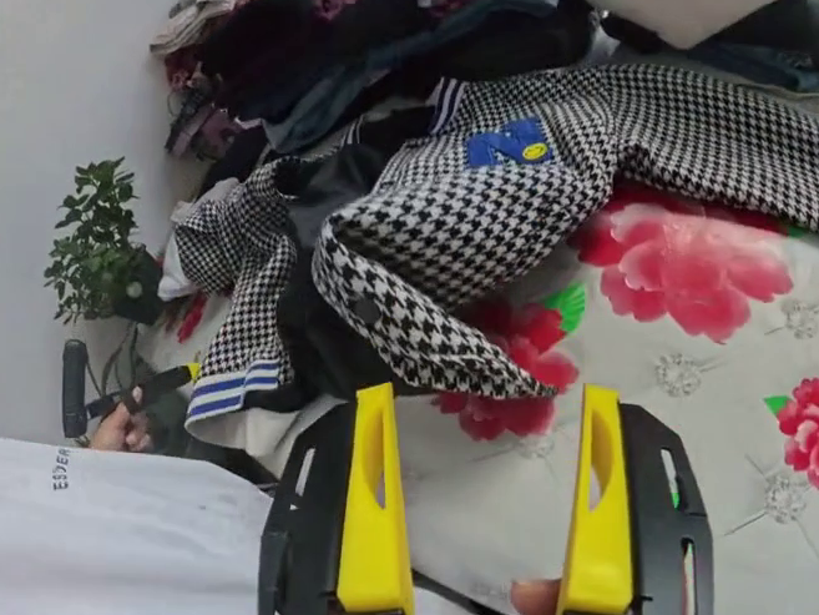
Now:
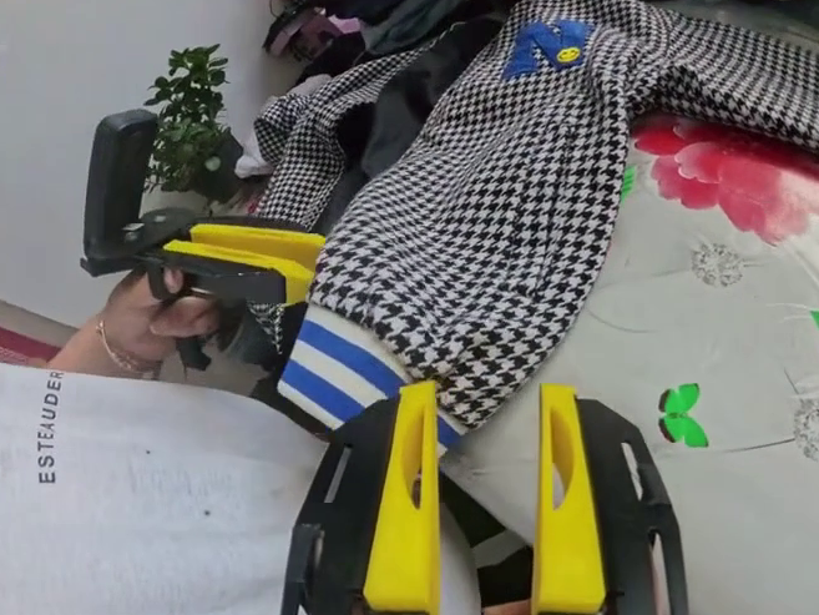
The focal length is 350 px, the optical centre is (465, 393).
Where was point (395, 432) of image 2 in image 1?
moved
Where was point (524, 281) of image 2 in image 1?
moved
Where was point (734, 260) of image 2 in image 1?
[685, 366]
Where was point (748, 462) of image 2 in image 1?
[726, 547]
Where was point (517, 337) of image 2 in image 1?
moved
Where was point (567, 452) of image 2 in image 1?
moved
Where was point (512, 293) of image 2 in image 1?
moved
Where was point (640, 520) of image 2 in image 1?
on the gripper
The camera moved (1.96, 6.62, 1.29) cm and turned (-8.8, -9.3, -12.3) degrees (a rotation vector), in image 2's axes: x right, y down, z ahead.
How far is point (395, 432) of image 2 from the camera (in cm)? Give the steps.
Same point in image 1: it moved, so can't triangulate
Depth by eye ~ 9.6 cm
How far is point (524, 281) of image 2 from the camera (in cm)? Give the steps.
Same point in image 1: it moved, so can't triangulate
Depth by eye ~ 20.8 cm
